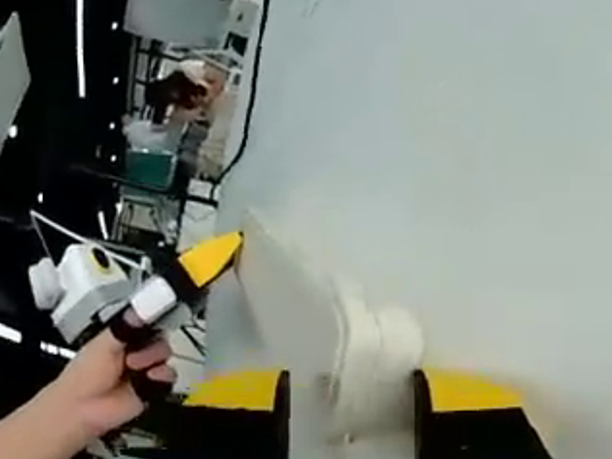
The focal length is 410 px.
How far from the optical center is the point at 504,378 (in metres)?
0.099

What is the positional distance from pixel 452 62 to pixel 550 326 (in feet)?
0.357

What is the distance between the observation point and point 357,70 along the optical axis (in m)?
0.237

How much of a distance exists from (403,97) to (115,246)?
685mm

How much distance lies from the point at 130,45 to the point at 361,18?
6492mm

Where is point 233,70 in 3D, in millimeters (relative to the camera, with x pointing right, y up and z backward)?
(-478, 1000, -2446)

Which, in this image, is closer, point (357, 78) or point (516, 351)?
point (516, 351)

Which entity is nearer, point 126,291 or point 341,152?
point 341,152

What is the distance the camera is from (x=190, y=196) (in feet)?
6.756

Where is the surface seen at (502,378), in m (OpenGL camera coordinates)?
(0.053, -0.043, -0.100)

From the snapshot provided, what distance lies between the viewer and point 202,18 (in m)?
5.195

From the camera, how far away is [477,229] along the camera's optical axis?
12.1 centimetres

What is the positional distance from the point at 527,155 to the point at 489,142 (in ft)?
0.061

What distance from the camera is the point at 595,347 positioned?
7.4cm

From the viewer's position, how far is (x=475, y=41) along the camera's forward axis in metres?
0.132

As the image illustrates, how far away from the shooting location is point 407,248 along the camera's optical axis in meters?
0.157

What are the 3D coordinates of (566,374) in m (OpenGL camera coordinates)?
(0.061, -0.037, -0.080)

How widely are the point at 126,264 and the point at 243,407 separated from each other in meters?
0.679

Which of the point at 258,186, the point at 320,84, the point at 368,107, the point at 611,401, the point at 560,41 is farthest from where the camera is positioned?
the point at 258,186

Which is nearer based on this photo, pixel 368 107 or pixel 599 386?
pixel 599 386

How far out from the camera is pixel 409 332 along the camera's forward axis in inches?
5.33

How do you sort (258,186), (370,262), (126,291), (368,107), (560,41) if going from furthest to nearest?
(258,186)
(126,291)
(368,107)
(370,262)
(560,41)

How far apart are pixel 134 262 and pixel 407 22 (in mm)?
664
